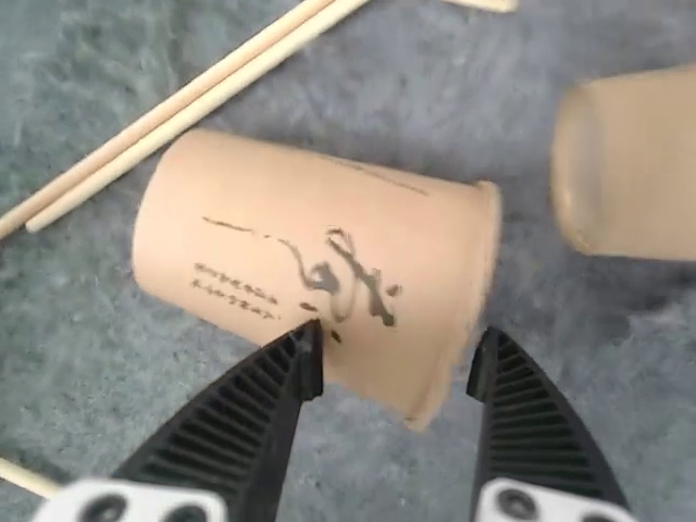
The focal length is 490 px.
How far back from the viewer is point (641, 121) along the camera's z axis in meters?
0.129

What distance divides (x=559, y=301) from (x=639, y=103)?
7.9cm

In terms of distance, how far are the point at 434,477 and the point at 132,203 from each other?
15.4 centimetres

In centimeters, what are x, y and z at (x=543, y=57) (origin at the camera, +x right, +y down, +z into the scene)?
(6.6, -7.3, 17.5)

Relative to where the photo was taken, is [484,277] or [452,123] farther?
[452,123]

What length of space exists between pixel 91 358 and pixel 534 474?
0.164 m

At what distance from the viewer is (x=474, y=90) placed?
17.6cm

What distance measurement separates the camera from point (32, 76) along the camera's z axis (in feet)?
0.561

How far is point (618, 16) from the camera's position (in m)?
0.174

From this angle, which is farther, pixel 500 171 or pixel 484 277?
pixel 500 171

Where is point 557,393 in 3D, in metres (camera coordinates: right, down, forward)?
(0.041, 0.027, 0.103)

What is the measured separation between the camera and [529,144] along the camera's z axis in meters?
0.179

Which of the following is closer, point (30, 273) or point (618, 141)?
point (618, 141)

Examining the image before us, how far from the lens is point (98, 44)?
6.70 inches

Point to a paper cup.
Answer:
(317,262)

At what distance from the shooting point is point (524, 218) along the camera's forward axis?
182mm

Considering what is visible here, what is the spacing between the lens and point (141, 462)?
0.082 meters

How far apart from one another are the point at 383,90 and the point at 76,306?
5.38 inches
